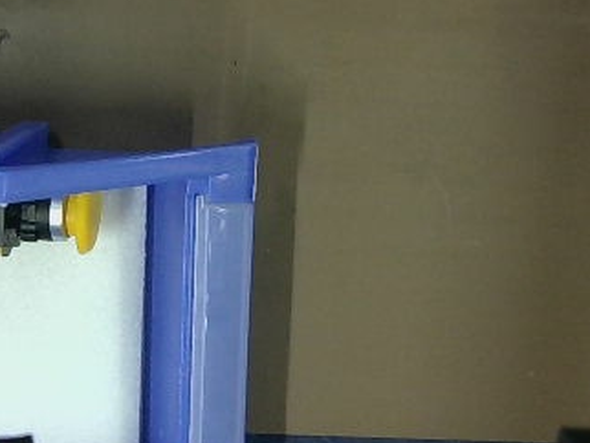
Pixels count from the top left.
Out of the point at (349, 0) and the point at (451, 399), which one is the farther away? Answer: point at (451, 399)
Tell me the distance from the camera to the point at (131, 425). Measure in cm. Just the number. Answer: 43.6
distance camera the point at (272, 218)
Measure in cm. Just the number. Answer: 43.8
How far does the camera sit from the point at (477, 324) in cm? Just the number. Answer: 46.5
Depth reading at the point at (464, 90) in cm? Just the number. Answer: 43.1
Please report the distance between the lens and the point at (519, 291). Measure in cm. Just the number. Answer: 46.3
